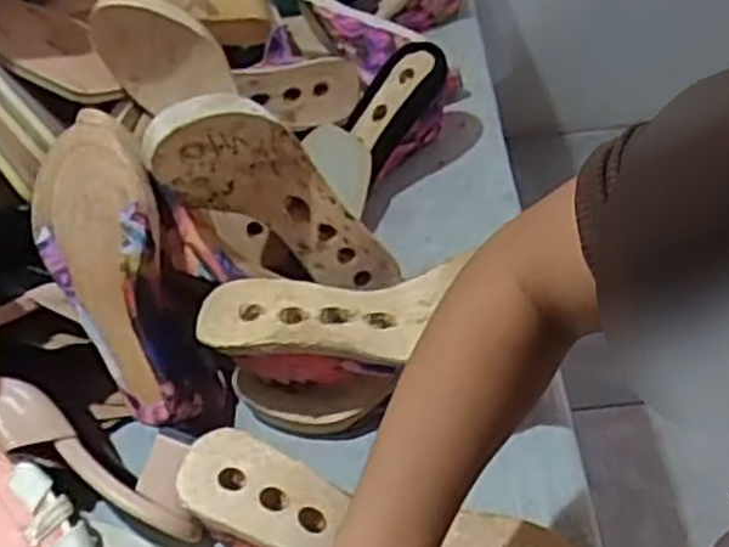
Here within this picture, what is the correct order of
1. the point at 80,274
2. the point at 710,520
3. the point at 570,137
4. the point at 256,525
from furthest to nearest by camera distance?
the point at 570,137
the point at 710,520
the point at 80,274
the point at 256,525

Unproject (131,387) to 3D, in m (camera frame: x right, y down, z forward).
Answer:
(-0.156, 0.076, 0.587)

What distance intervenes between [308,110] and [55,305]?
0.910 feet

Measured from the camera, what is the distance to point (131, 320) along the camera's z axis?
589 millimetres

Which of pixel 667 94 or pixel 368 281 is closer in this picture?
pixel 368 281

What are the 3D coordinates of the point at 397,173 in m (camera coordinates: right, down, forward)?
(0.031, -0.094, 0.805)

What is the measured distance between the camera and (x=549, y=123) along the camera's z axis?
1794mm

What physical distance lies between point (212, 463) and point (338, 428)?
11.6cm

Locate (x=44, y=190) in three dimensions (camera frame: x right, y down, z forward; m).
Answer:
(-0.215, -0.056, 0.590)

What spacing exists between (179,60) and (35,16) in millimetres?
133

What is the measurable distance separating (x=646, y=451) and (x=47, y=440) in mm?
1008

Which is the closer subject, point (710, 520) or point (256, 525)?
point (256, 525)

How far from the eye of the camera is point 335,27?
0.856 m

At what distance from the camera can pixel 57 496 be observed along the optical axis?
0.589m

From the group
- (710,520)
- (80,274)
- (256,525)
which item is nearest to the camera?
(256,525)

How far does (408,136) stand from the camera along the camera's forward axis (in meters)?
0.788

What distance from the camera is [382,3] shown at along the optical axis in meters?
0.903

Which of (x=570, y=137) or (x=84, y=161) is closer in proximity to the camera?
(x=84, y=161)

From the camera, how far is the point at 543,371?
42.2 cm

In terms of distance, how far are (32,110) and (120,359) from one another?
0.719 feet

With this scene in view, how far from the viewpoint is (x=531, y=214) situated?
420 millimetres

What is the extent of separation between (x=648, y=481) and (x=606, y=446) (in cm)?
8.4

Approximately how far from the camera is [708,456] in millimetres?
1341
